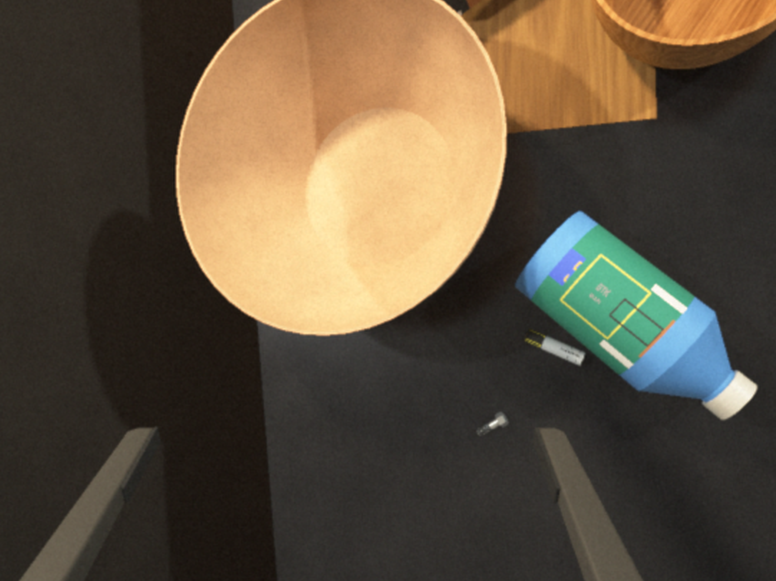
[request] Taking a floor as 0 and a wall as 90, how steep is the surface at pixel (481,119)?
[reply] 60°.
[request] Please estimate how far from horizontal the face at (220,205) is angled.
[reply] 65°.
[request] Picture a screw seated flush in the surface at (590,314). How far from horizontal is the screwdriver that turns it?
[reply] 61°.
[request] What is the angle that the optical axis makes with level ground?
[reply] 69°.
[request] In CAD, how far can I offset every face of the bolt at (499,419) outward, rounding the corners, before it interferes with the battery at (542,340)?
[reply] 58 mm.
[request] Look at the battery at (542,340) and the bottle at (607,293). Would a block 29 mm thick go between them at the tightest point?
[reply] No.
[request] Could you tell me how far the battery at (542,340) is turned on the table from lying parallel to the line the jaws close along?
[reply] 24°.
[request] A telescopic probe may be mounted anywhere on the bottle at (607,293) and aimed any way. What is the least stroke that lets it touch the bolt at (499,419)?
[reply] 85 mm.
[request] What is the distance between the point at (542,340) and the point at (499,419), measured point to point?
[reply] 69 mm.
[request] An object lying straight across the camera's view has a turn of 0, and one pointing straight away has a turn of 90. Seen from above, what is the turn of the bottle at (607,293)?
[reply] 42°.
